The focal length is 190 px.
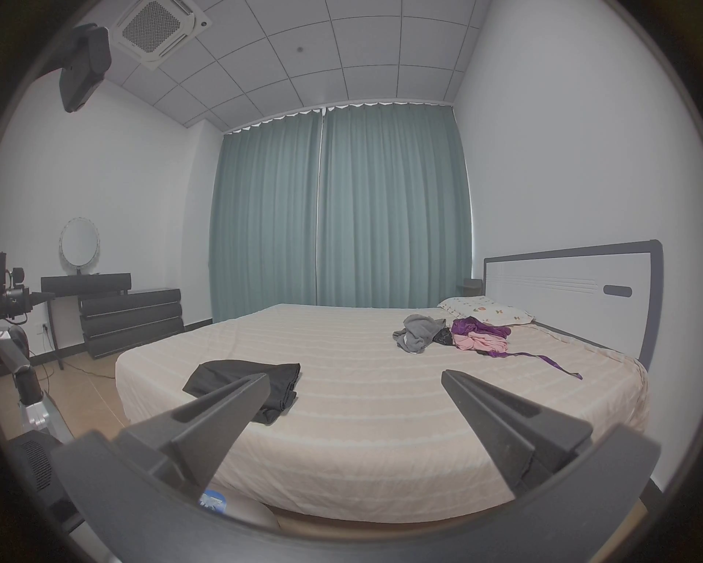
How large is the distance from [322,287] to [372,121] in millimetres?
2073

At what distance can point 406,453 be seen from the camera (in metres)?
0.27

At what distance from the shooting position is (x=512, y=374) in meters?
0.46

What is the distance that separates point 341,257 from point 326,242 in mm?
234

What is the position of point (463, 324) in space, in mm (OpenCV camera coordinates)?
(486, 183, 743)

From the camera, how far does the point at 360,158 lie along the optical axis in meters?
1.91

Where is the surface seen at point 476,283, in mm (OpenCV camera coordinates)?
(1207, 21, 1634)

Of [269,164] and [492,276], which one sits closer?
[492,276]

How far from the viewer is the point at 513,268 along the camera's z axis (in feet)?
3.65

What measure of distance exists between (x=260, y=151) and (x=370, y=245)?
6.409ft

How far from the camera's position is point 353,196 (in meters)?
1.94

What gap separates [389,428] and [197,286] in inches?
107.81

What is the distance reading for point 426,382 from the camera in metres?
0.50

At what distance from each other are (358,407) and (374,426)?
0.246ft

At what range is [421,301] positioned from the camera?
1.92 m

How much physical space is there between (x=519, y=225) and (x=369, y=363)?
139.7 cm

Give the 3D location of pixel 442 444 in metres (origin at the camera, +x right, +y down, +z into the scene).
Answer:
(0.172, 0.308, 0.272)

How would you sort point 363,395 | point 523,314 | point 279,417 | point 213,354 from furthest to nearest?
point 523,314
point 213,354
point 363,395
point 279,417

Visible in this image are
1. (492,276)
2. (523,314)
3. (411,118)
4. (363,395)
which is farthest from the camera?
(411,118)

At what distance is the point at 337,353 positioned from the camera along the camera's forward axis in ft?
2.36

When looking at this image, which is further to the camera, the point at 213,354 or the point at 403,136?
the point at 403,136

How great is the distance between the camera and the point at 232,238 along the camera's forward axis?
219.3 centimetres

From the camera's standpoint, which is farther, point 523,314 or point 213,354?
point 523,314
